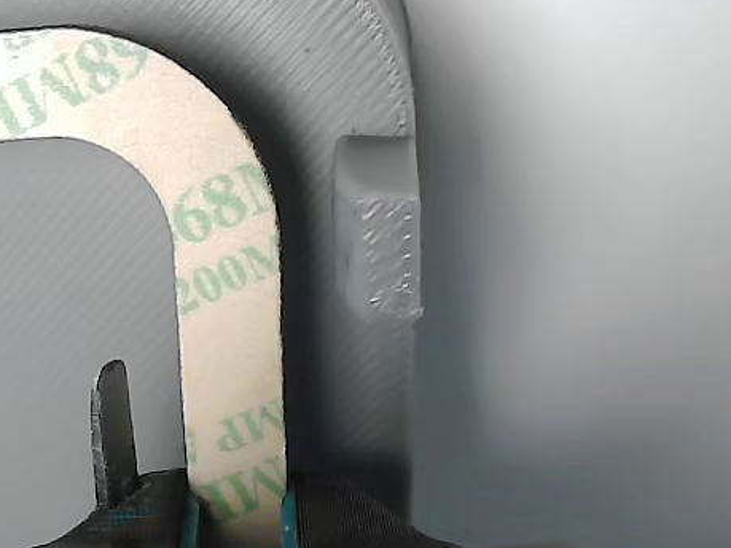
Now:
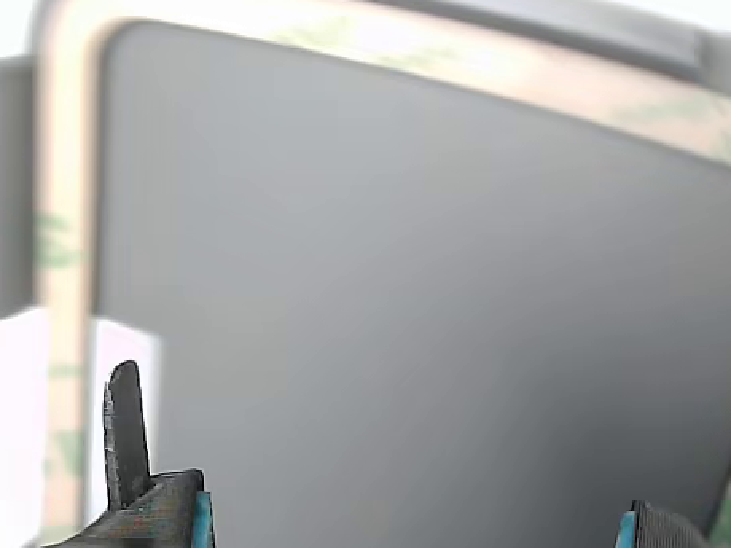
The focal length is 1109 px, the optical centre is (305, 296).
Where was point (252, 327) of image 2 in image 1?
out of view
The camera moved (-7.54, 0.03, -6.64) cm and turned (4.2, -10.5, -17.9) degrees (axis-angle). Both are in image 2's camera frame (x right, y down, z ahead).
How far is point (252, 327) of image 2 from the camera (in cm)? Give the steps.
In image 1: out of view, so can't triangulate
Depth ≈ 24.3 cm
